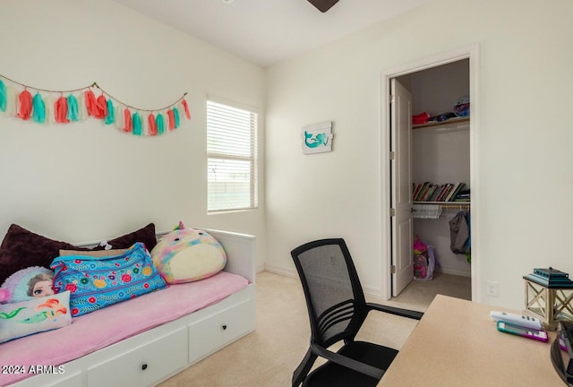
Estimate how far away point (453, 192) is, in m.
3.441
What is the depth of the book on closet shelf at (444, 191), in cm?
348.8
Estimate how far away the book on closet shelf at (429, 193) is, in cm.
360.3
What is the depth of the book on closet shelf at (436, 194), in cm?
355.5
